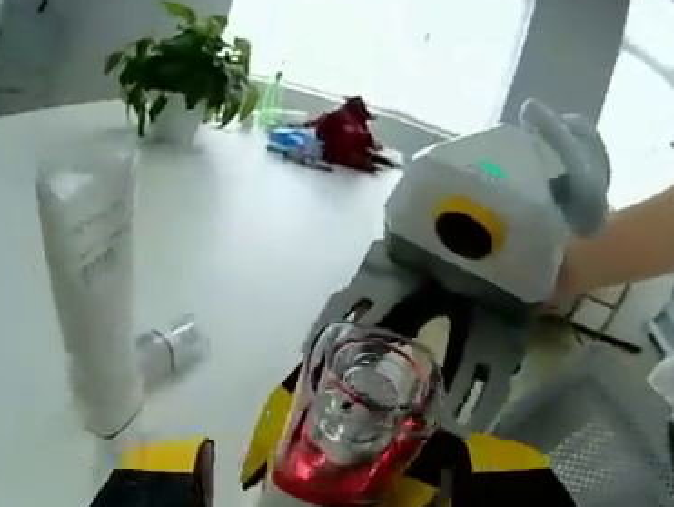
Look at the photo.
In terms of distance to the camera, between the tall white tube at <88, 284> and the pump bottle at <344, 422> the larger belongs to the tall white tube.
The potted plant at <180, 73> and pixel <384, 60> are 1675 mm apart.
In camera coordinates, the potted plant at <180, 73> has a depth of 744 mm.
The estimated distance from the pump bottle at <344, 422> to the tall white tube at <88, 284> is 115 mm.
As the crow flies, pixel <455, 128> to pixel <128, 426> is 2345 mm.
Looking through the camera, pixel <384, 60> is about 2100 mm away.
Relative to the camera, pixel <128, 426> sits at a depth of 213 mm.
